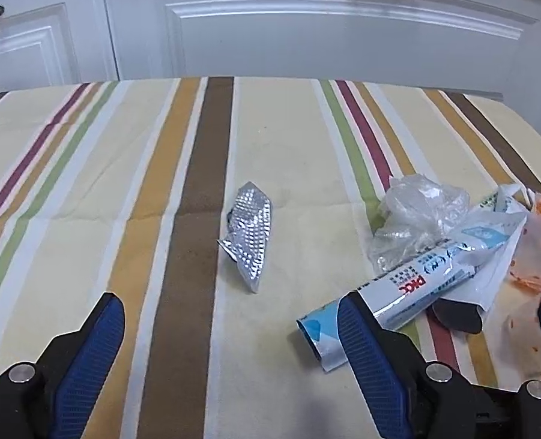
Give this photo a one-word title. Wrappers
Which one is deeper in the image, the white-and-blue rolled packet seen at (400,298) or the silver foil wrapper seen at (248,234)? silver foil wrapper
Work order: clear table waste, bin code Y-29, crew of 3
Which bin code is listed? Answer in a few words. Bin code Y-29
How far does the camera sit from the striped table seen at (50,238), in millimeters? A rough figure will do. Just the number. 217
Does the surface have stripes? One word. Yes
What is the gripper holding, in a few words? Nothing, it looks empty
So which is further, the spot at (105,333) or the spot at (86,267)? spot at (86,267)
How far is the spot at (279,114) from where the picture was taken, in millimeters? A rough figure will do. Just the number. 340
